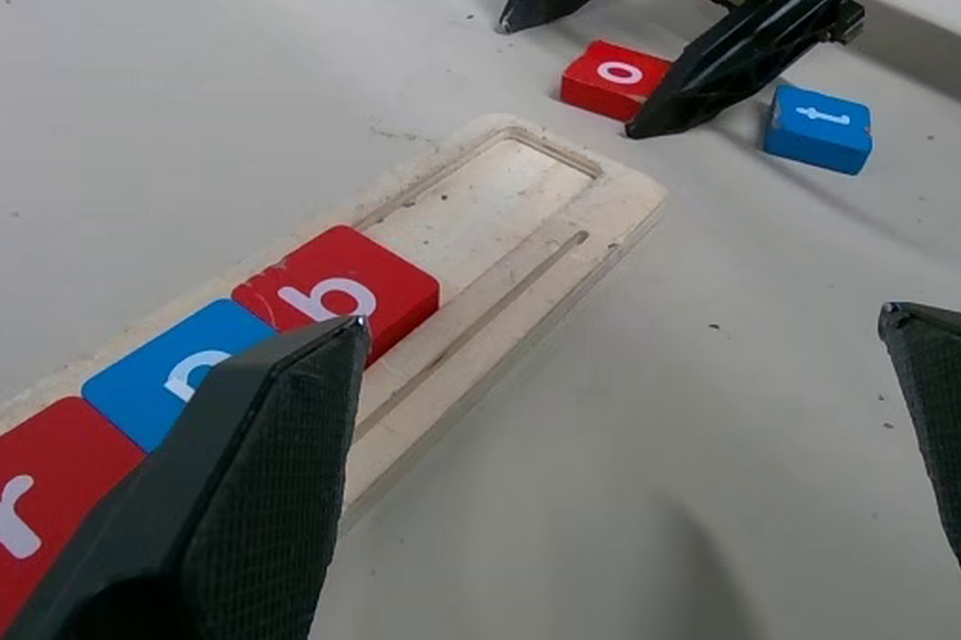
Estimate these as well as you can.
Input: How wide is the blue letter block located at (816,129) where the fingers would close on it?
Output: 3.2 cm.
